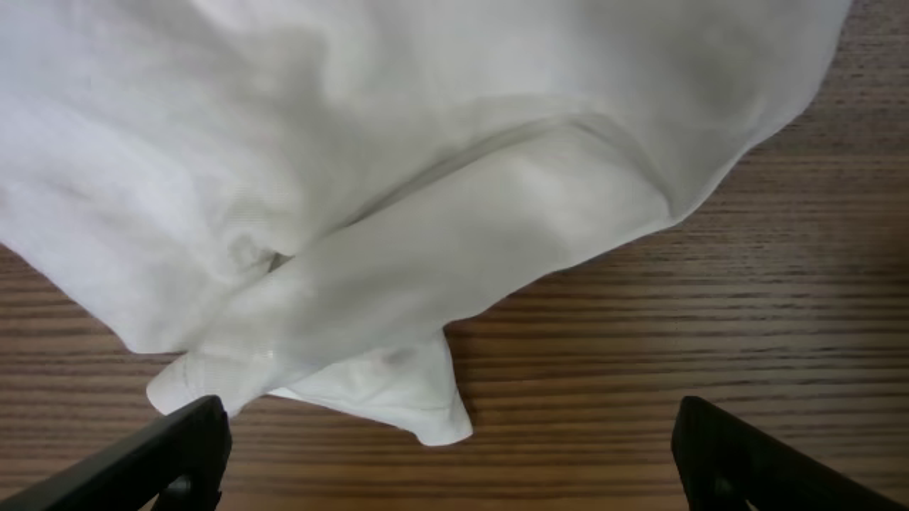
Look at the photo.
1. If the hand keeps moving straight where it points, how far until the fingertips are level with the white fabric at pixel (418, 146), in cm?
5.6 cm in the pointing direction.
